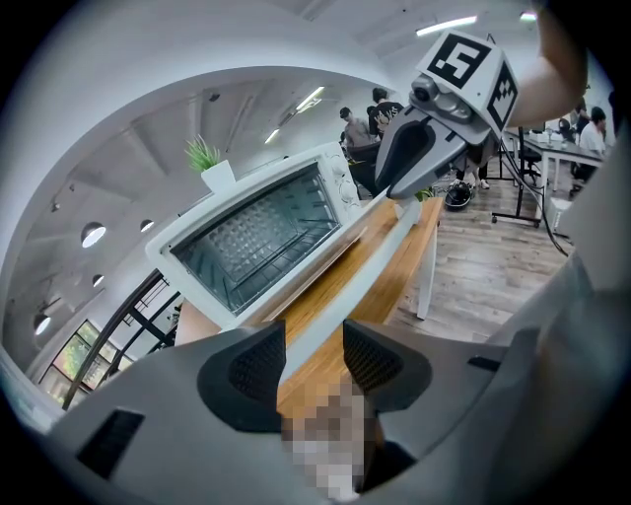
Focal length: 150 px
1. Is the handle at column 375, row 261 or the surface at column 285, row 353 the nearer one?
the surface at column 285, row 353
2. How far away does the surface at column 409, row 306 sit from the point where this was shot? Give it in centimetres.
90.2 centimetres
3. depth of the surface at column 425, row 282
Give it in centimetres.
61.5 centimetres
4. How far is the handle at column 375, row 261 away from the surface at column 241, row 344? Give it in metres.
0.117 metres
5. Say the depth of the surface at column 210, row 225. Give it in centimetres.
22.1 centimetres
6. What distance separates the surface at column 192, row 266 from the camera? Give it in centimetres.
21.6 centimetres
